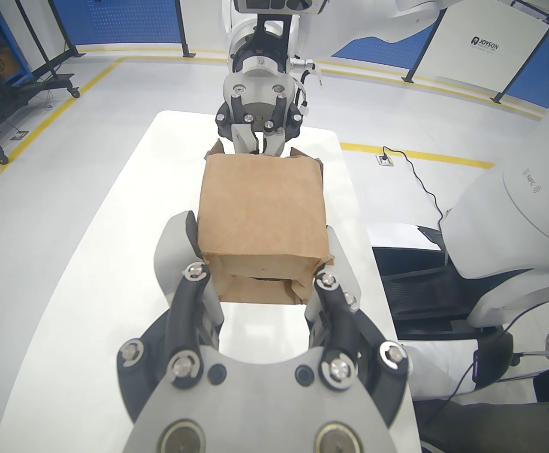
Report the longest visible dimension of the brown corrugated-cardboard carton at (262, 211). Around 9.5 centimeters
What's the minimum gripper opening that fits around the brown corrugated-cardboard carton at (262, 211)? Around 6.5 centimeters
